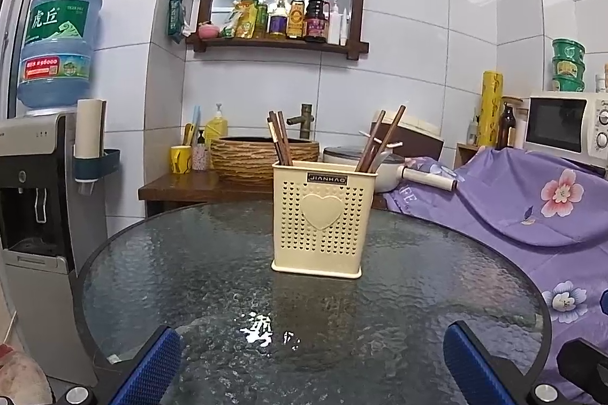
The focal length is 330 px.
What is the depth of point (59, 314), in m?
0.81
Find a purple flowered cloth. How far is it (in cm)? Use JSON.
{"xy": [582, 235], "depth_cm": 64.6}
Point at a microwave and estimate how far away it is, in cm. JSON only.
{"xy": [576, 126], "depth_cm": 78.7}
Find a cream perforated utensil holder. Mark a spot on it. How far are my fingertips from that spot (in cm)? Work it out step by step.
Where the fingertips would meet: at (312, 316), depth ≈ 13.1 cm
Cream perforated utensil holder: at (320, 213), depth ≈ 45.0 cm
Forward = object depth − fingertip depth = 45.0 − 13.1 = 31.9 cm
Right of the fingertips ≈ 1.1 cm
Down from the fingertips ≈ -6.0 cm
Distance = √(forward² + right² + down²) = √(31.9² + 1.1² + (-6.0)²) = 32.5 cm
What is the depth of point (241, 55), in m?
1.25
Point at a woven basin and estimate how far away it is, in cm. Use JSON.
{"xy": [240, 160], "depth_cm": 98.7}
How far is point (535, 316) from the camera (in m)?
0.39
